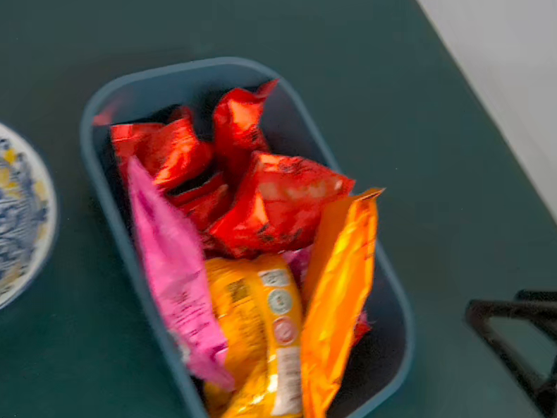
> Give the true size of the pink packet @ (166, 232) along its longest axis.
approx. 11.1 cm
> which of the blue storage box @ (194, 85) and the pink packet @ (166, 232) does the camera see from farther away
the blue storage box
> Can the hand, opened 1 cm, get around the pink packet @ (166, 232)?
no
